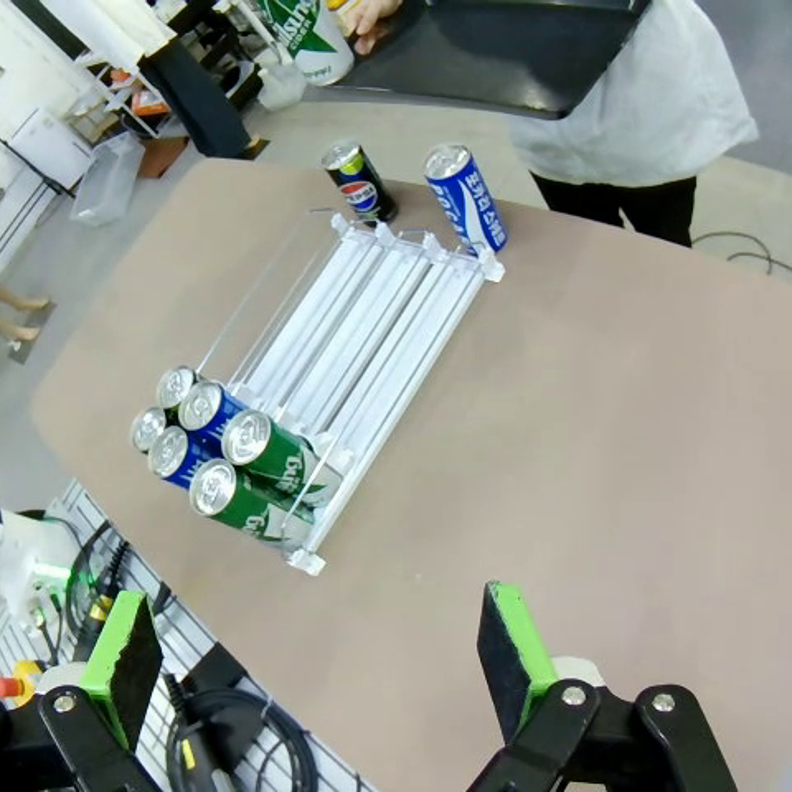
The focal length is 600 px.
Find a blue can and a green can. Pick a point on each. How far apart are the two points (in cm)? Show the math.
Blue can: at (207, 408), depth: about 55.5 cm
Green can: at (269, 452), depth: about 50.6 cm
Gap across the image: about 7.4 cm
Depth gap = 55.5 - 50.6 = 4.9 cm
Straight-line distance = sqrt(gap across the image^2 + depth gap^2) = sqrt(7.4^2 + 4.9^2) = 8.9 cm
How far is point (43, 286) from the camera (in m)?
3.320
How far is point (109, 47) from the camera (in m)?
1.965
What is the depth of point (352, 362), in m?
0.666
